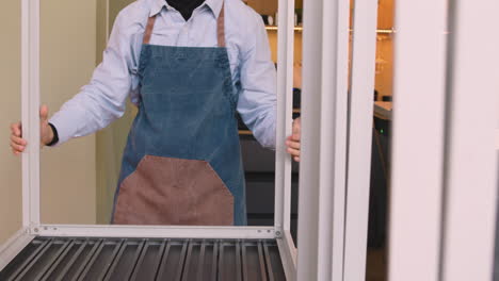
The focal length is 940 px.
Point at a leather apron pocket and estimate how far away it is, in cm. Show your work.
Pixel: (174, 195)
Endpoints: (118, 193), (232, 196)
Size in pixels = sqrt((232 - 118)^2 + (196 - 193)^2) = 114 px
Actual size ≈ 35.0 cm
Depth = focal length * actual size / size in pixels = 940 * 35.0 / 114 = 288.6 cm
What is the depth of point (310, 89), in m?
1.465
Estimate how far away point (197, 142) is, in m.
2.934
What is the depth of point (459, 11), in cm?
111.3
